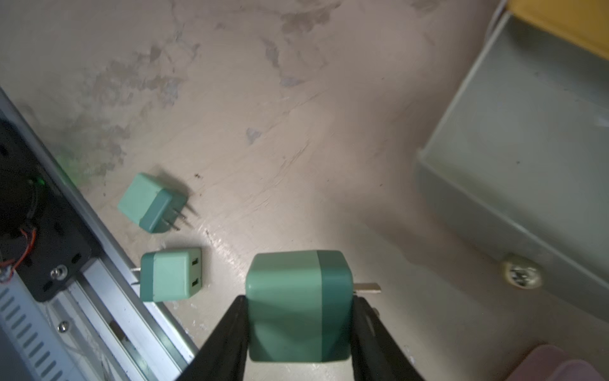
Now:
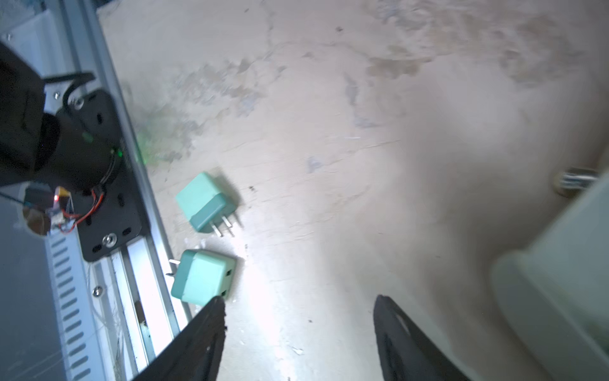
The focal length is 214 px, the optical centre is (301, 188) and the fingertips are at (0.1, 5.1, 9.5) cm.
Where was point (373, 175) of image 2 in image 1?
[310, 129]
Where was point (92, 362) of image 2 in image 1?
out of view
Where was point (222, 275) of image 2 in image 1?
[188, 265]
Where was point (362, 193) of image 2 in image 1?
[303, 149]
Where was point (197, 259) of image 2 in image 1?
[157, 259]
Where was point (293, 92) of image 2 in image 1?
[214, 68]
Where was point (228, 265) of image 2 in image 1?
[192, 254]
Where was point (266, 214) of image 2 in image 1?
[218, 196]
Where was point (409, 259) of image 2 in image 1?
[358, 195]
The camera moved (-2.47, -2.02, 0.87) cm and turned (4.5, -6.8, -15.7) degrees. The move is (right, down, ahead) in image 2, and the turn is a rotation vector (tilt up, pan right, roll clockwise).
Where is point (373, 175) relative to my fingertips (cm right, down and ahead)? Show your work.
Match in image 1: (310, 129)
Lens distortion: small
With the camera's turn undone = (310, 129) rotated by (-4.5, 6.8, 15.7) degrees = (348, 154)
Disparity in x = 348 - 373 = -25 px
Pixels from centre = 348 - 301 = 47 px
Depth = (focal length × move right - pixels from centre × move ahead) / disparity = (214 × (-2.47) - 47 × 0.87) / (-25) = (-528.58 - 40.89) / (-25) = -569.47 / (-25) = 22.8 cm
Right of the camera = (x - centre x) × depth / focal length = (373 - 301) × 22.8 / 214 = 7.7 cm
Down from the camera = (y - centre y) × depth / focal length = (175 - 188) × 22.8 / 214 = -1.4 cm
Offset = (right, down, depth) - fingertips = (7.7, -1.4, 22.8) - (0.1, 5.1, 9.5) = (7.6, -6.5, 13.3) cm
If I closed now, would that point be between the fingertips? no
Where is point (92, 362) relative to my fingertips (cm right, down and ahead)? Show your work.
Match in image 1: out of view, so can't triangulate
Depth ≈ 20.8 cm
Right of the camera ≈ -20.4 cm
Down from the camera ≈ 15.8 cm
Offset = (right, down, depth) - fingertips = (-20.4, 15.8, 20.8) - (0.1, 5.1, 9.5) = (-20.5, 10.7, 11.3) cm
If I closed now, would that point be between the fingertips? no
